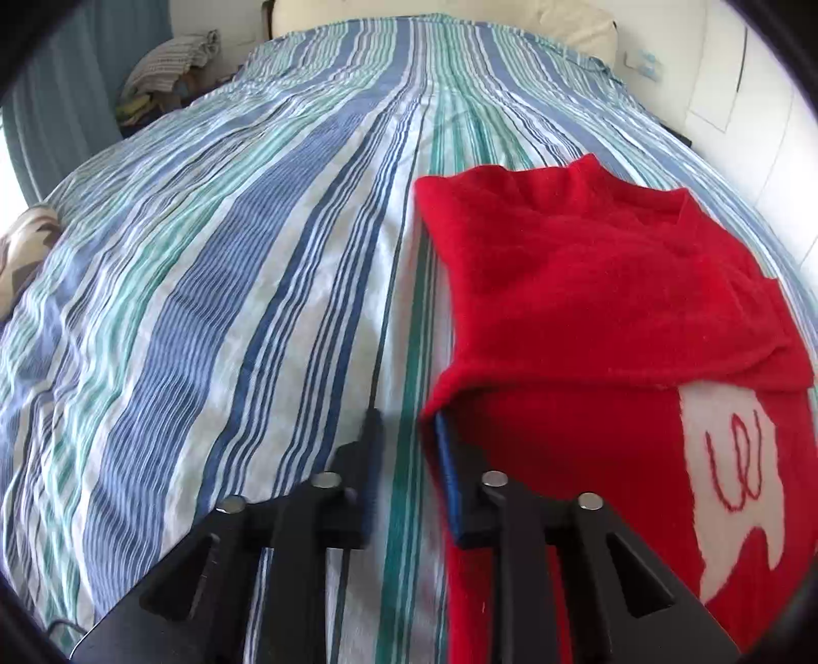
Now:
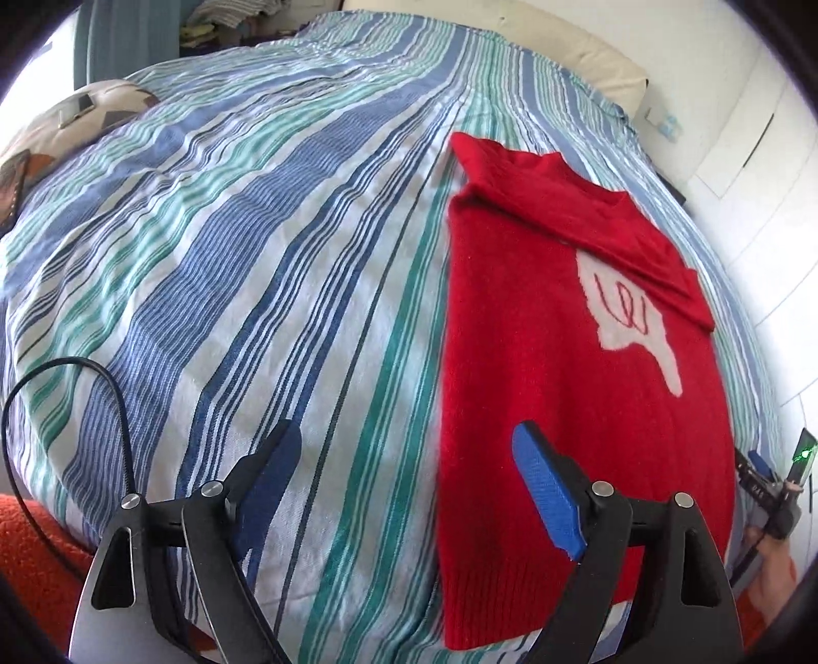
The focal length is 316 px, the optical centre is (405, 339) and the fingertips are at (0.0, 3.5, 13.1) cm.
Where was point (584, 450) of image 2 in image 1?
out of view
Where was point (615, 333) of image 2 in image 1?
[725, 554]
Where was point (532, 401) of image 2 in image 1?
out of view
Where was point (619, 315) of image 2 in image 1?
[732, 496]
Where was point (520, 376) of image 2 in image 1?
out of view
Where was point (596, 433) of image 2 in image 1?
out of view
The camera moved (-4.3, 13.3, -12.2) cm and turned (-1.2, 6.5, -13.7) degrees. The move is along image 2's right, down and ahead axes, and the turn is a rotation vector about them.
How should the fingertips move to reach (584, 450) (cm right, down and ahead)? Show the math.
Match in image 1: out of view, so can't triangulate
Depth: about 14.1 cm
Right of the camera: about 9.5 cm
Down from the camera: about 5.9 cm
From the fingertips = (right, down, depth) - fingertips = (9.5, 5.9, 14.1) - (0.0, 3.5, 13.1) = (9.5, 2.4, 1.0) cm
Between the fingers? no
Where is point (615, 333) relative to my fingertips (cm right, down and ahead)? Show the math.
Match in image 1: (725, 554)
Lens distortion: too large to triangulate
Depth: about 19.6 cm
Right of the camera: about 15.5 cm
Down from the camera: about -0.5 cm
From the fingertips = (right, down, depth) - fingertips = (15.5, -0.5, 19.6) - (0.0, 3.5, 13.1) = (15.5, -4.0, 6.5) cm
Between the fingers? no
